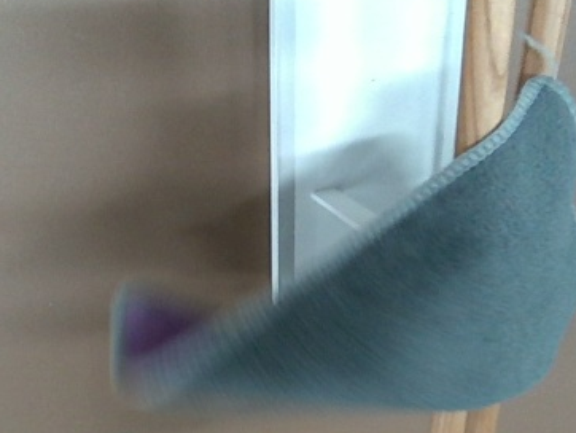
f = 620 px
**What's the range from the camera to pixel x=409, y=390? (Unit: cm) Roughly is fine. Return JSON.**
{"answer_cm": 23}

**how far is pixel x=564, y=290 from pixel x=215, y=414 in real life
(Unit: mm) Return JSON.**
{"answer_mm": 222}

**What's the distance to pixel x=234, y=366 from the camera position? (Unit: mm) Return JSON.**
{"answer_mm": 201}

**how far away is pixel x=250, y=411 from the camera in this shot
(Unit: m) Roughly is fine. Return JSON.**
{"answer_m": 0.39}

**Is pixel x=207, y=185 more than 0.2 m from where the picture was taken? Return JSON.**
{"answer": true}

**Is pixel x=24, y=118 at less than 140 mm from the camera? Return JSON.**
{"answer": false}

